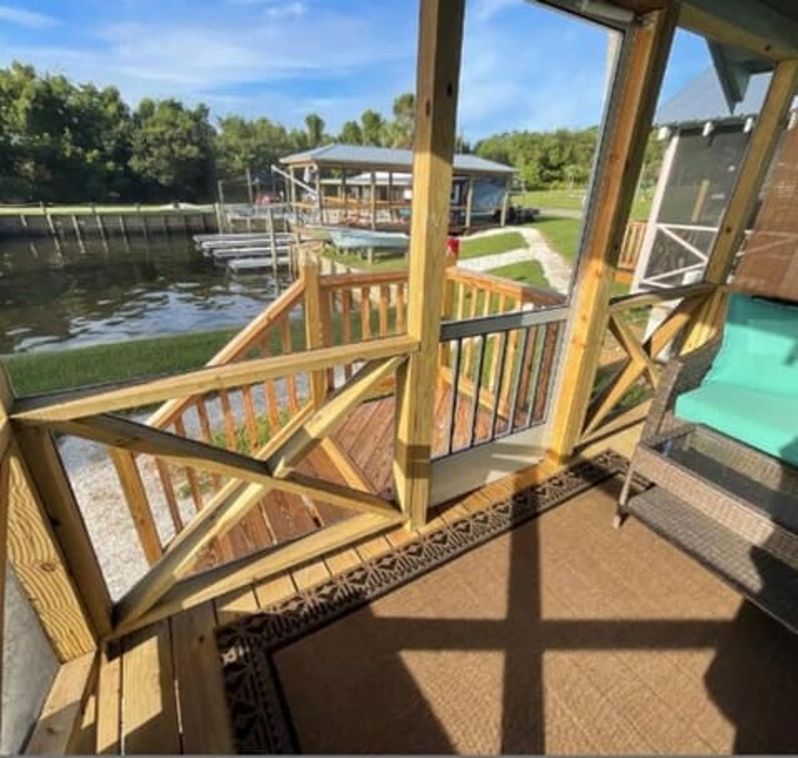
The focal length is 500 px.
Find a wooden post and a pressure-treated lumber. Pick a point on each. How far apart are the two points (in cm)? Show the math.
Wooden post: pixel (609, 216), depth ≈ 214.1 cm
Pressure-treated lumber: pixel (200, 379), depth ≈ 154.4 cm
Difference in the image plane ≈ 165.8 cm
Depth difference = 214.1 - 154.4 = 59.7 cm
Distance = sqrt(difference in the image plane^2 + depth difference^2) = sqrt(165.8^2 + 59.7^2) = 176.2 cm
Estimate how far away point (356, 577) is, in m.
2.040
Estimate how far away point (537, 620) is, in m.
1.894
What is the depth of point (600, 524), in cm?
232.6
